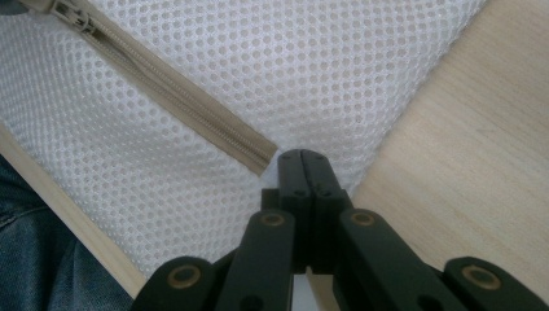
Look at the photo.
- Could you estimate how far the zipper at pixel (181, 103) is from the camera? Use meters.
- 0.110 m
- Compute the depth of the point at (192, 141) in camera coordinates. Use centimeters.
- 11.1 cm
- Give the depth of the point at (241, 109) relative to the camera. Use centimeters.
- 10.9 cm
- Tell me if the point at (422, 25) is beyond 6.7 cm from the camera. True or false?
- true
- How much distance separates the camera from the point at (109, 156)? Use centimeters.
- 11.6 cm
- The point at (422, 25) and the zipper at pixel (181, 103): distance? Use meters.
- 0.095 m
